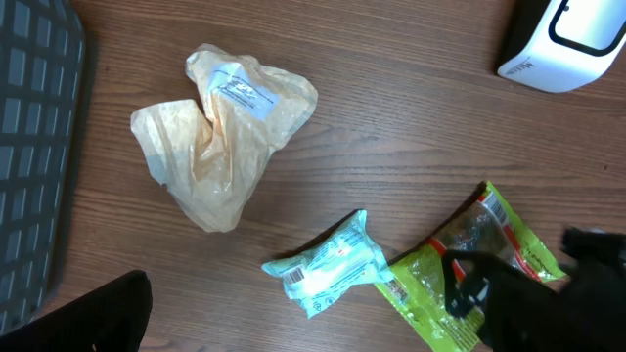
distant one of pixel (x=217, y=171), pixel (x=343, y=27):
pixel (x=343, y=27)
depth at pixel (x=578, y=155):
15.4 in
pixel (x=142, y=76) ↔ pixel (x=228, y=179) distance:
6.3 in
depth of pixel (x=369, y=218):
15.0 in
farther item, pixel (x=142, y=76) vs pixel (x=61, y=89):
pixel (x=142, y=76)
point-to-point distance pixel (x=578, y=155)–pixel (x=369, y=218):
10.8 in
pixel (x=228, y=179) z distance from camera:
12.6 in
